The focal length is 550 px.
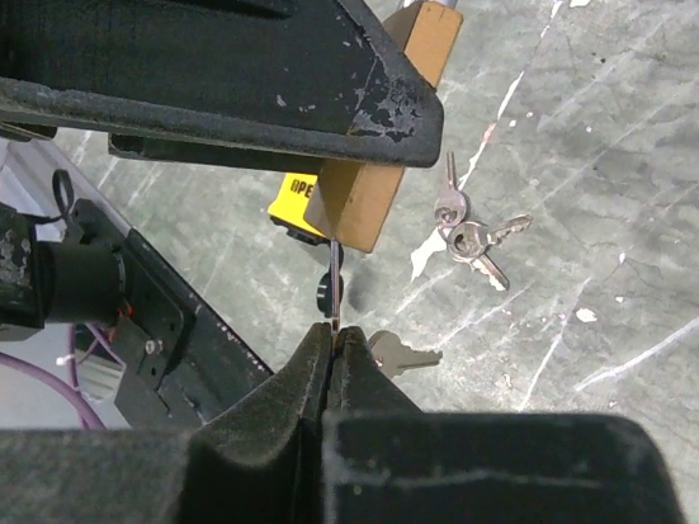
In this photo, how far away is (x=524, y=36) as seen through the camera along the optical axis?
262mm

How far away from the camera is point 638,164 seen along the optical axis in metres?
0.23

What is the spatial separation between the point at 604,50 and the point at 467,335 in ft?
0.47

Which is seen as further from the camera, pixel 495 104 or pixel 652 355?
pixel 495 104

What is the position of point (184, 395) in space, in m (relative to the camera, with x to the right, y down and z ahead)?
(-0.119, 0.096, 0.396)

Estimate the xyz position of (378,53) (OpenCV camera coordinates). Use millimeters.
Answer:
(5, -37, 99)

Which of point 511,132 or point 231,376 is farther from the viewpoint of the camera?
point 231,376

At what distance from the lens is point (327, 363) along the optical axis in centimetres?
11.0

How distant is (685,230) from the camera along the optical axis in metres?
0.21

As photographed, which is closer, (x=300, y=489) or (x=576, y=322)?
(x=300, y=489)

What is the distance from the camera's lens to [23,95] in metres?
0.08

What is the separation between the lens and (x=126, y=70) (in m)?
0.09

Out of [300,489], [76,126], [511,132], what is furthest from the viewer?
[511,132]

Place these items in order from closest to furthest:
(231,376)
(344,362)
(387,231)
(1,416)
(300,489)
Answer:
1. (300,489)
2. (344,362)
3. (387,231)
4. (231,376)
5. (1,416)

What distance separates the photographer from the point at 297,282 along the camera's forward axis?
34.2 centimetres

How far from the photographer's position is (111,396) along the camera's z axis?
455mm

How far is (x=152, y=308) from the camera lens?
0.42 metres

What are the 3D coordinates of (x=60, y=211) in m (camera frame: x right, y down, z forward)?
(-0.265, -0.046, 0.509)

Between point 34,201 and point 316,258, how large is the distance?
0.40 meters

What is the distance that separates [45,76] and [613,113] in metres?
0.22

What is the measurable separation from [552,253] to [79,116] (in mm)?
211

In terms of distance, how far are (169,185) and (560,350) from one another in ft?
1.05

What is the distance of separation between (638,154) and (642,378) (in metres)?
0.09
